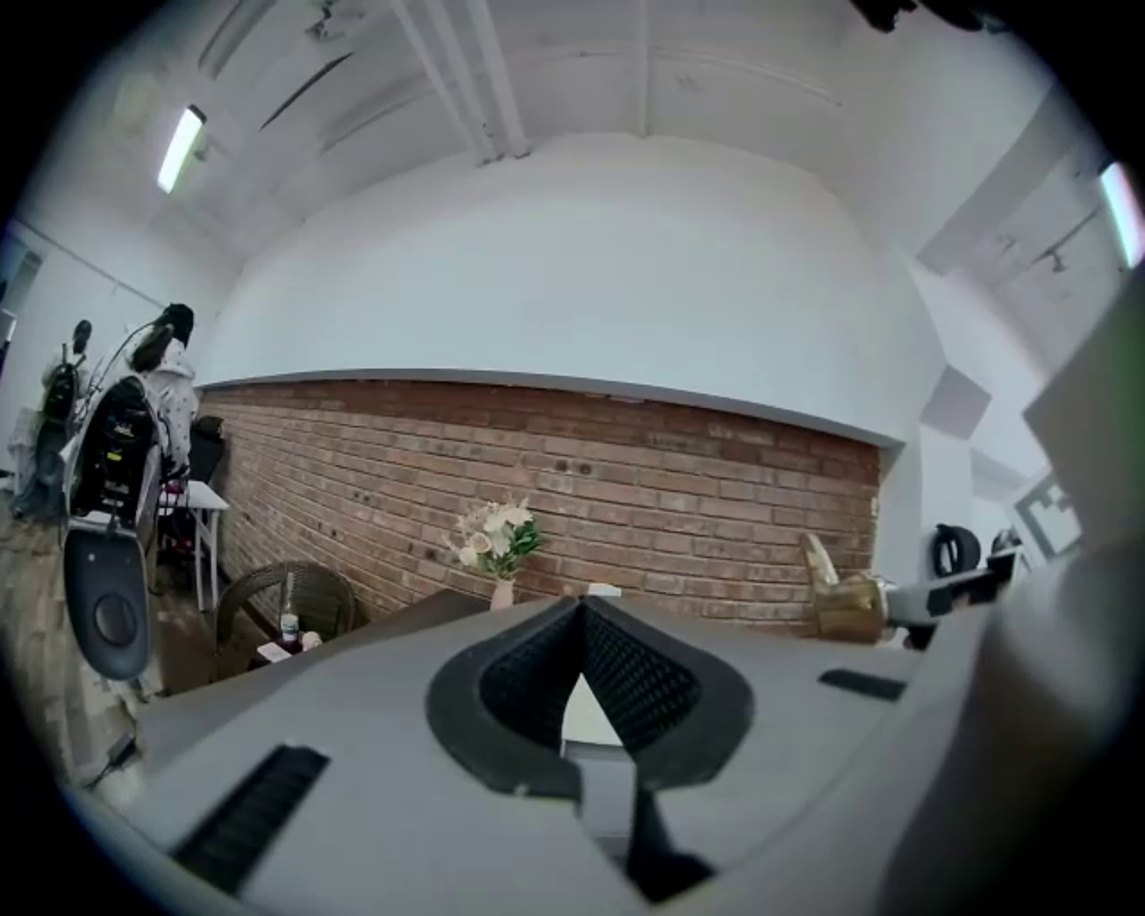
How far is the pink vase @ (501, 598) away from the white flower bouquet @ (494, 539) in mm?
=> 186
